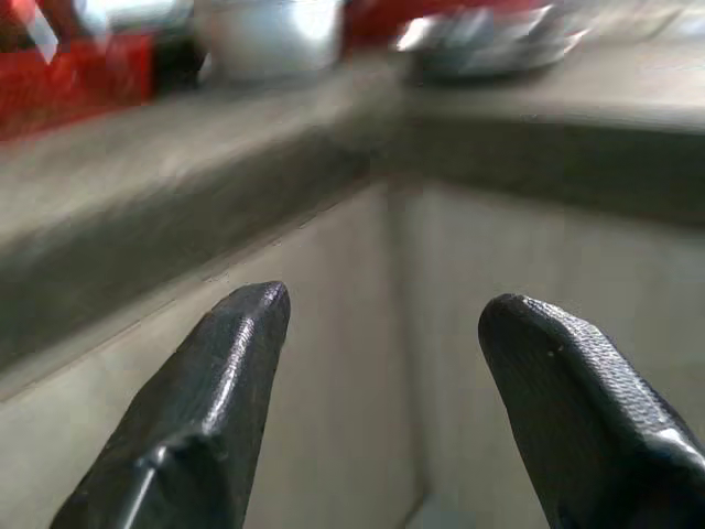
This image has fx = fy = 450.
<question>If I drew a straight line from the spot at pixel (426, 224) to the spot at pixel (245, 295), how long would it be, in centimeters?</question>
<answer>40.7 cm</answer>
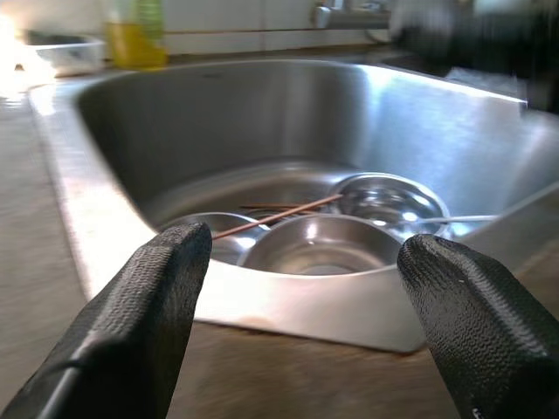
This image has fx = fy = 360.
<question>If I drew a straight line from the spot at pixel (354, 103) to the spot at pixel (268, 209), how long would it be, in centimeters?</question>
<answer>22.2 cm</answer>
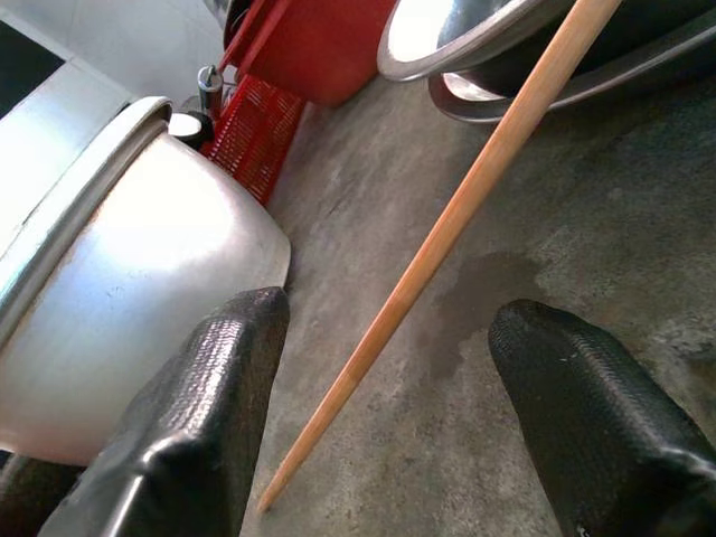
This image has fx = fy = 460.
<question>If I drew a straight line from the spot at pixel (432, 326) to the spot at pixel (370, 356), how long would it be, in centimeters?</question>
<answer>2.4 cm</answer>
